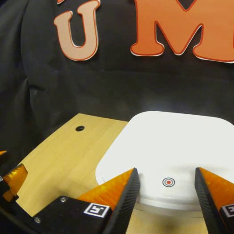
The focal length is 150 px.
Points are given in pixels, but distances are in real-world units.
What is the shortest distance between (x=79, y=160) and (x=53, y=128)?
1.355 feet

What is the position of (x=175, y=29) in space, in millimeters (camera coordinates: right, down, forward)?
(139, -282, 305)

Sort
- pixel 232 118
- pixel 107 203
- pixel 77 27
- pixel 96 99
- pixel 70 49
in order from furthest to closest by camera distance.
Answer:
pixel 96 99, pixel 70 49, pixel 77 27, pixel 232 118, pixel 107 203

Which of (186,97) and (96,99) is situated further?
(96,99)

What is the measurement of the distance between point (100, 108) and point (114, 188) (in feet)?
2.257

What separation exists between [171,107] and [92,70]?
39.1 cm

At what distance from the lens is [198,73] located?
1.216 ft

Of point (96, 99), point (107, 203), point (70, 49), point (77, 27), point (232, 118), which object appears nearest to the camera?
point (107, 203)

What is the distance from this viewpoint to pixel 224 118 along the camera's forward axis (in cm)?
43.5

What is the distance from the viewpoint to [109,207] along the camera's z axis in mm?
76

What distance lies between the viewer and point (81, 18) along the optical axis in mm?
436

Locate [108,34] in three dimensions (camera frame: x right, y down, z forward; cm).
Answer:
(-5.8, -32.8, 43.8)

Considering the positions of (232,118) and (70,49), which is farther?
(70,49)

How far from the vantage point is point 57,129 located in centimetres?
82.5

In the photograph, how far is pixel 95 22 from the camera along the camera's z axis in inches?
16.66

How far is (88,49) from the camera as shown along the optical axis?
0.531 meters

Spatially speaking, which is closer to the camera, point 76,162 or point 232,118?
point 232,118

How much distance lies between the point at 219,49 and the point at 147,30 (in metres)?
0.227

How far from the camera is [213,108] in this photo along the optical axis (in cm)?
42.8

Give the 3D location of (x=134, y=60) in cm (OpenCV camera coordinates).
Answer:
(5.2, -22.1, 46.3)

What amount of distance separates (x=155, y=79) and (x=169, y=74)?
0.061 m

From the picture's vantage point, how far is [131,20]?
35.7 centimetres

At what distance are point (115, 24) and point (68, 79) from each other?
17.33 inches
